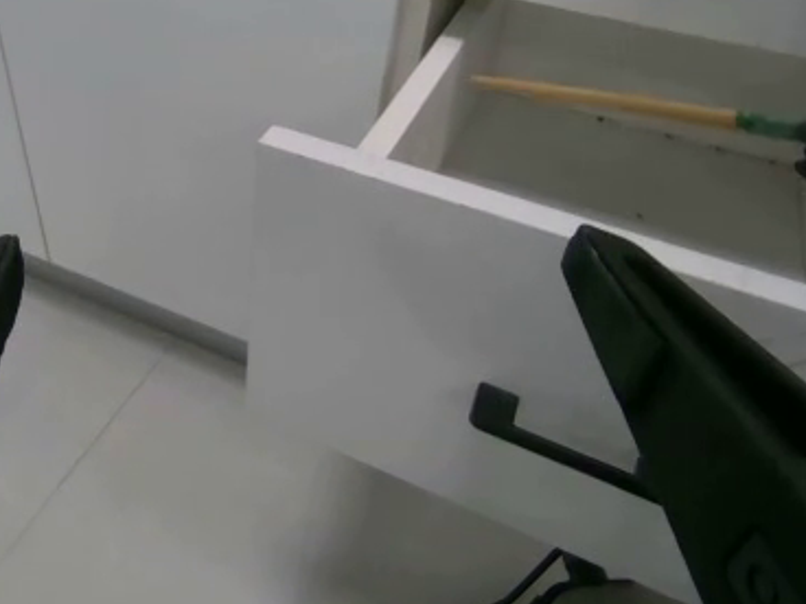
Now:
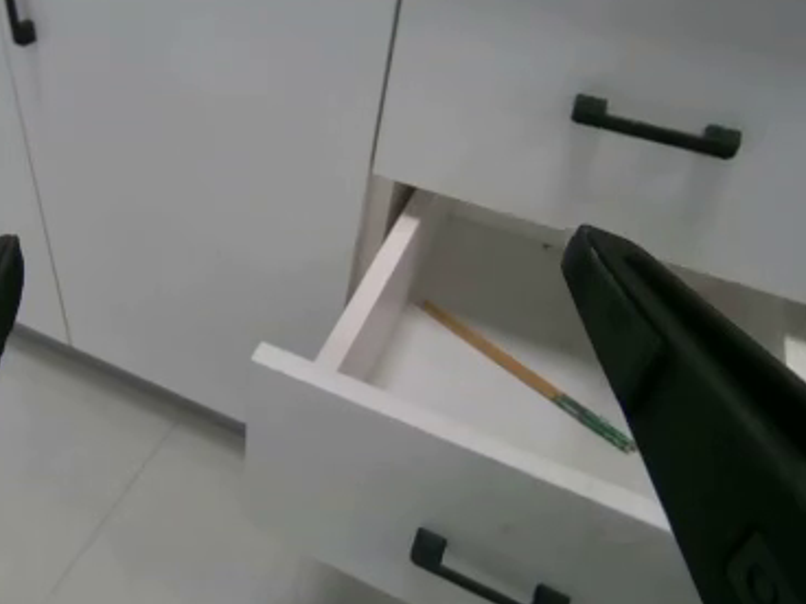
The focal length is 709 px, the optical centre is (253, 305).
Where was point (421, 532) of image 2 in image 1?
[484, 389]
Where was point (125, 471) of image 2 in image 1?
[112, 401]
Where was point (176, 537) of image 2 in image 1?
[169, 472]
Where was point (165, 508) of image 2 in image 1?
[157, 441]
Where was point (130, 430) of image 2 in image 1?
[118, 358]
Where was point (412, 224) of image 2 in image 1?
[455, 42]
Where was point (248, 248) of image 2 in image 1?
[252, 104]
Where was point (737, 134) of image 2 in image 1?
out of view
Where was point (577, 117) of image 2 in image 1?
out of view
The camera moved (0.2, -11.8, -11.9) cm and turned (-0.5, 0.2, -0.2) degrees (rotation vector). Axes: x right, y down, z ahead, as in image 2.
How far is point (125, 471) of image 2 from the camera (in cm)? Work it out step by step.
Match in image 1: (112, 401)
Lens distortion: small
Without the rotation = (112, 401) rotated by (0.5, -0.2, 0.2) degrees = (109, 394)
Parallax in y = 394 - 471 = -77 px
Pixels from centre = 394 - 305 = 89 px
Depth = (focal length * move down - pixels from centre * move ahead) / parallax = (709 * (-11.8) - 89 * (-11.9)) / (-77) = (-8366.2 - (-1059.1)) / (-77) = -7307.1 / (-77) = 94.9 cm
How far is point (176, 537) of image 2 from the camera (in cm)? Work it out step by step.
Match in image 1: (169, 472)
Lens distortion: small
Without the rotation = (169, 472) rotated by (0.5, -0.2, 0.2) degrees = (166, 465)
Parallax in y = 465 - 537 = -72 px
Pixels from centre = 465 - 305 = 160 px
Depth = (focal length * move down - pixels from centre * move ahead) / parallax = (709 * (-11.8) - 160 * (-11.9)) / (-72) = (-8366.2 - (-1904)) / (-72) = -6462.2 / (-72) = 89.8 cm
